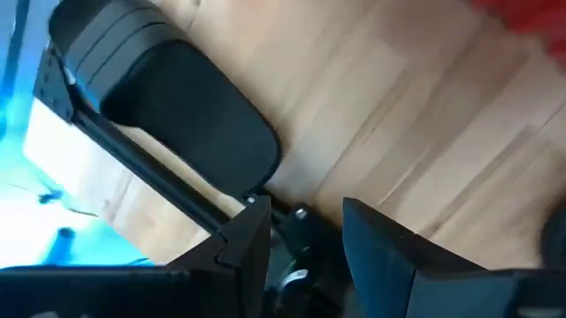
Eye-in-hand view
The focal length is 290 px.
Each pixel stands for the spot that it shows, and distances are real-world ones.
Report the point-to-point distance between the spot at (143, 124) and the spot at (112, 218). about 177 mm
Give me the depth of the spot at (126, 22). about 240 mm
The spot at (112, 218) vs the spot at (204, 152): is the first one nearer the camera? no
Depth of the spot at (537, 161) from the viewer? about 219 mm
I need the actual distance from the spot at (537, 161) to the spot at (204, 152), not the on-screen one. about 278 mm
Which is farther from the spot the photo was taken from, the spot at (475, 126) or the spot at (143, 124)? the spot at (143, 124)
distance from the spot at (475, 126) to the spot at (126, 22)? about 300 mm
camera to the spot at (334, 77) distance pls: about 247 mm
